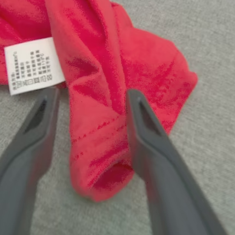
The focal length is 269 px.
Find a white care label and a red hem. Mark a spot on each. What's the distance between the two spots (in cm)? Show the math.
White care label: pixel (33, 66), depth: about 13.7 cm
Red hem: pixel (96, 150), depth: about 11.0 cm
Offset across the image: about 4.8 cm
Depth offset = 13.7 - 11.0 = 2.7 cm
Straight-line distance = sqrt(offset across the image^2 + depth offset^2) = sqrt(4.8^2 + 2.7^2) = 5.5 cm
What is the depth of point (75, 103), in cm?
11.9
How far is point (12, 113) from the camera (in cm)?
13.3
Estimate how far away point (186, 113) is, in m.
0.14
